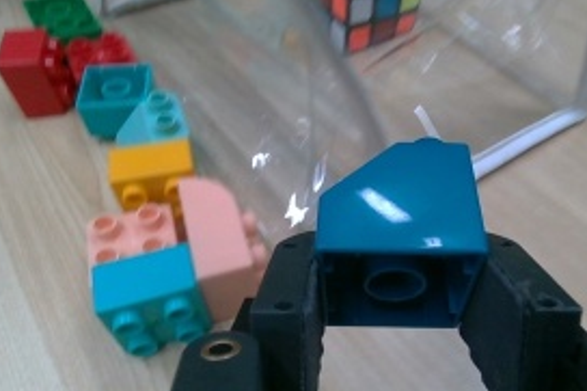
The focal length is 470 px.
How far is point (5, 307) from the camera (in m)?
0.178
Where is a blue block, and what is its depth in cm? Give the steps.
Position in the image: (149, 305)
Edges: (99, 317), (197, 288)
Span in pixels = sqrt((197 - 99)**2 + (317 - 288)**2) = 102 px
Physical span ~ 3.1 cm
Distance from the camera = focal length * physical span / span in pixels = 470 * 3.1 / 102 = 14.3 cm
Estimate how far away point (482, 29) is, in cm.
32.8
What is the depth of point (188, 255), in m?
0.160
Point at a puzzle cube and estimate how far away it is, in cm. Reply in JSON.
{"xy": [372, 3], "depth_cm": 27.6}
